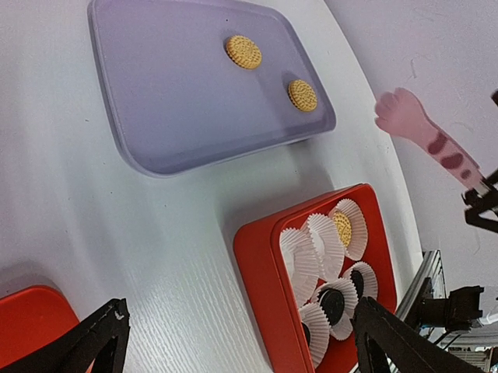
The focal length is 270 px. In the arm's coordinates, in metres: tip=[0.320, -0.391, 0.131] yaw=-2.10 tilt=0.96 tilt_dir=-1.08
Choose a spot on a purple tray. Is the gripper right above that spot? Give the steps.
Purple tray: pixel (185, 109)
Spot straight below the gripper: (147, 290)
Offset right in the picture ≈ 0.018 m
Offset up in the picture ≈ 0.163 m
Picture right, in the arm's axes = (cos(yaw), sin(yaw)) = (cos(-2.10), sin(-2.10)) = (-0.505, -0.863)
Picture up, in the arm's axes = (-sin(yaw), cos(yaw)) = (0.863, -0.505)
Move = offset right * picture right + offset up * picture up = 0.018 * (-0.505, -0.863) + 0.163 * (0.863, -0.505) = (0.132, -0.098) m
Goal = tip + move = (0.320, -0.391) + (0.132, -0.098) = (0.452, -0.489) m
Distance to move = sqrt(0.132^2 + (-0.098)^2) = 0.164 m
Lined up (within 0.02 m)? 0.164 >= 0.02, so no
